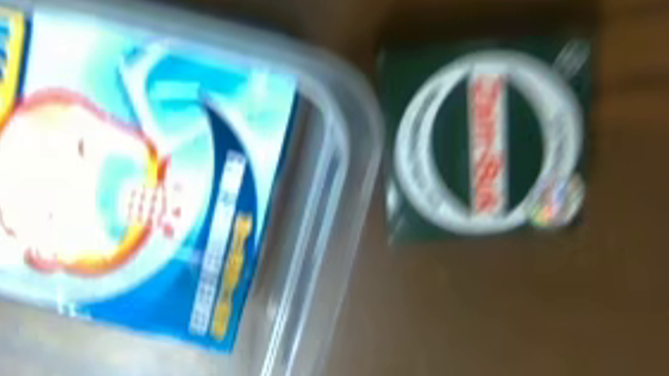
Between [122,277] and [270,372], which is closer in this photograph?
[122,277]

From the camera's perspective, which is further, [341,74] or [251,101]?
[341,74]

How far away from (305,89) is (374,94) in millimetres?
23

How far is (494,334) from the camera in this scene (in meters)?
0.30

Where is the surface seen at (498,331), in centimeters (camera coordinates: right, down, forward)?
(6.0, 5.4, 29.7)

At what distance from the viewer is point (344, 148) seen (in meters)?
0.27

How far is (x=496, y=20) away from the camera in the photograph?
0.855 feet

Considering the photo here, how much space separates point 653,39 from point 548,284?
9.1 cm

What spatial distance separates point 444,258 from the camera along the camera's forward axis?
287mm

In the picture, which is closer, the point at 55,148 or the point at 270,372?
the point at 55,148

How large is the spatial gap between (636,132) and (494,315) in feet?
0.27

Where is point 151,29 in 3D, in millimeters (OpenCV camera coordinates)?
(-62, -54, 257)

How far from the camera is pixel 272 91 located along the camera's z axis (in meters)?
0.23

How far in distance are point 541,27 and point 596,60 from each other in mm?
22

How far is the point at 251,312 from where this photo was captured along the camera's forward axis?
292 millimetres

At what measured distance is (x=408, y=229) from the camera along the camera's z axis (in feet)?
0.84

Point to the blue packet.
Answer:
(24, 139)

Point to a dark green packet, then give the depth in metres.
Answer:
(486,146), 0.248 metres

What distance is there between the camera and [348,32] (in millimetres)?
260
